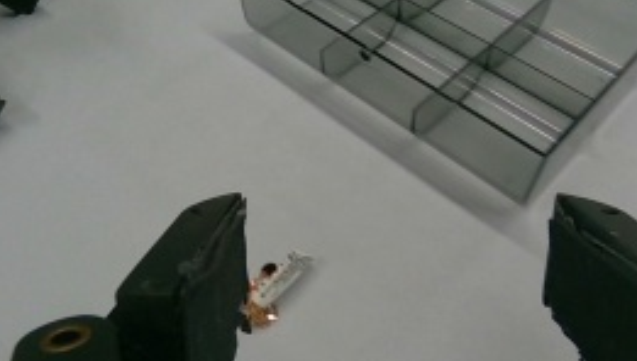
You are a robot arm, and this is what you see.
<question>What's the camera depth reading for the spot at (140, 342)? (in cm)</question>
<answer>7.1 cm</answer>
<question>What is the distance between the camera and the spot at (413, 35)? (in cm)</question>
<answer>29.6 cm</answer>
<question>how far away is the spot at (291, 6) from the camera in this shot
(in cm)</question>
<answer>25.8 cm</answer>
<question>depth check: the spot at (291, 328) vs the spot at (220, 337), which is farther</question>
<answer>the spot at (291, 328)</answer>
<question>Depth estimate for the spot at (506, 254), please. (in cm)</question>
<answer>22.2 cm</answer>
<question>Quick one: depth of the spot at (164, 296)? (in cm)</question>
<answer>6.8 cm</answer>
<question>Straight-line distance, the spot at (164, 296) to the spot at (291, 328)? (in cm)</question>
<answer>14.8 cm</answer>
